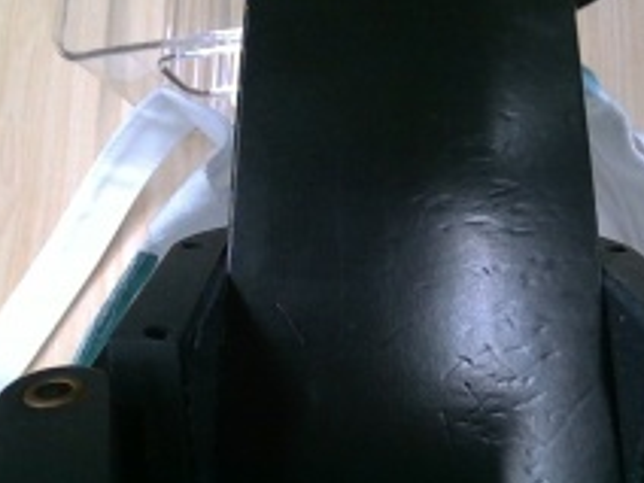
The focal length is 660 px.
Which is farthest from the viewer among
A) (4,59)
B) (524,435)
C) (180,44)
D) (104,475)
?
(4,59)

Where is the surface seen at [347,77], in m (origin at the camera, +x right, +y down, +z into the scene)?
(0.004, -0.024, 0.099)

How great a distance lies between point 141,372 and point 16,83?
32.8 centimetres

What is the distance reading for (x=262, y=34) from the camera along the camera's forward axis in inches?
4.02

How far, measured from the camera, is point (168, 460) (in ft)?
0.25

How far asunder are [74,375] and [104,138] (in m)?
0.28

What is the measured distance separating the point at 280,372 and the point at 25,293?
10.02 inches

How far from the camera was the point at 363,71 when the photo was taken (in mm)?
99

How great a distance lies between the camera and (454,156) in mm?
94

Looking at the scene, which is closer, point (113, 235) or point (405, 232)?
point (405, 232)

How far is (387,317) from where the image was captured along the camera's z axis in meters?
0.09

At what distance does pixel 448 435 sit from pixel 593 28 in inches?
9.60

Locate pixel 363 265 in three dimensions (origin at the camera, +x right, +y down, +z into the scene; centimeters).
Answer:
(0.6, 0.3, 9.0)

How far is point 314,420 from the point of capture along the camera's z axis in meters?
0.08

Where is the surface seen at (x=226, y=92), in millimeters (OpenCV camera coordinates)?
(-37, -58, 266)

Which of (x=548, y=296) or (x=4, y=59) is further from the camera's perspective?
(x=4, y=59)

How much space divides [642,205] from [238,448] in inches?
5.86

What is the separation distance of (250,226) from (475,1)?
4.8cm

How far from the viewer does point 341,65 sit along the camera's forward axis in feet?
0.33

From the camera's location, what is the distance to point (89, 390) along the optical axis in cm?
7.4

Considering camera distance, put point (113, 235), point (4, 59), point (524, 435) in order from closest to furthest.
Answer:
1. point (524, 435)
2. point (113, 235)
3. point (4, 59)

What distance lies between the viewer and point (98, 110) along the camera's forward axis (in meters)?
0.34

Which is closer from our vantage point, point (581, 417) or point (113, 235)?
point (581, 417)
